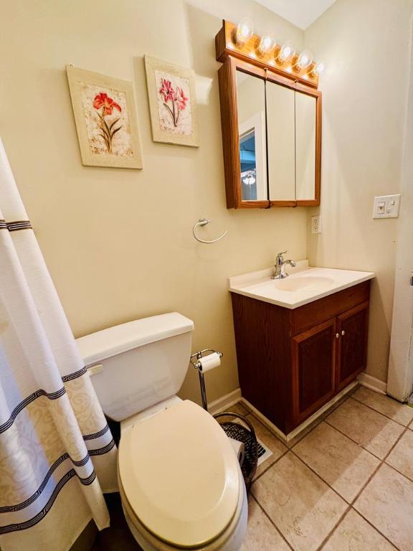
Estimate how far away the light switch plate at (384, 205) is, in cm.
122.6
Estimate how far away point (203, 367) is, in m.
1.02
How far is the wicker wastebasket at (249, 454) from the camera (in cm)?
106.0
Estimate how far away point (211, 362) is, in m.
0.99
